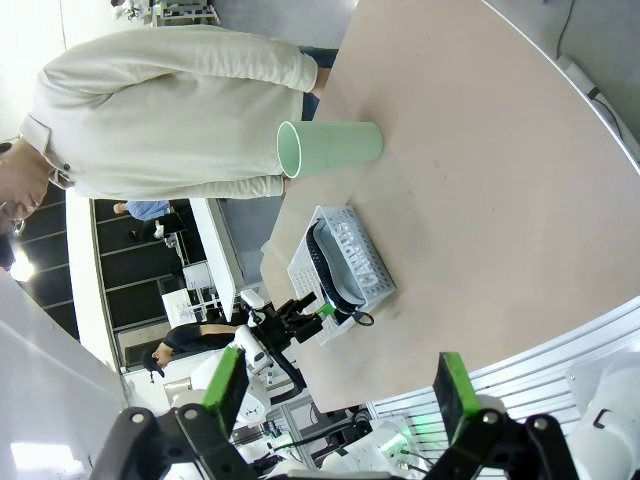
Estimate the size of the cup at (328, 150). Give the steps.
Physical size ~ 16.2 cm
Edges: (277, 150), (382, 150)
Apparent size = 382 - 277 = 105 px
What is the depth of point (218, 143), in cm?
74.3
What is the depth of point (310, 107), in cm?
80.1
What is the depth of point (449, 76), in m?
0.41
